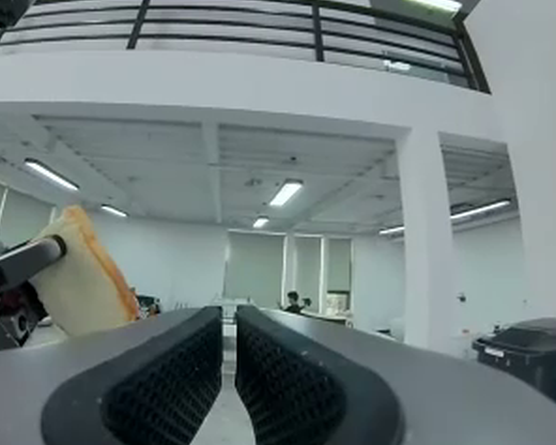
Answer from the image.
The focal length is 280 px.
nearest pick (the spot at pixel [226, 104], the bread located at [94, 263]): bread located at [94, 263]
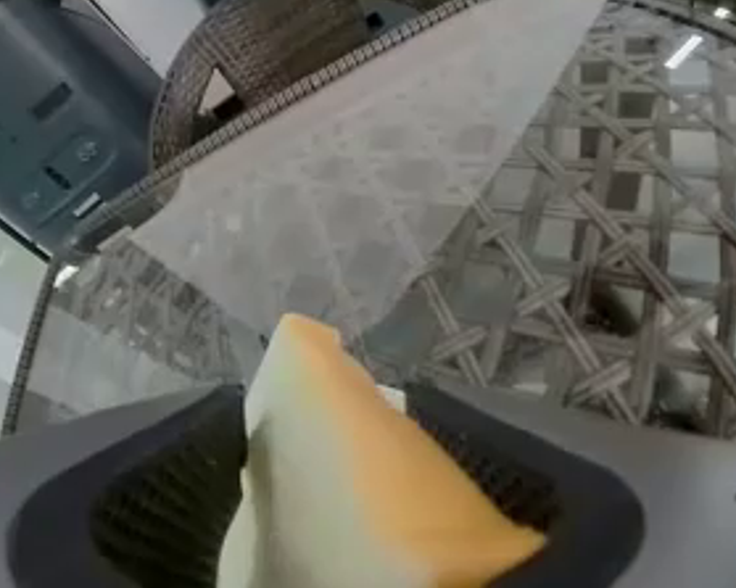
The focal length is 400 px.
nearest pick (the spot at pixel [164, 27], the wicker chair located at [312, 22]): wicker chair located at [312, 22]
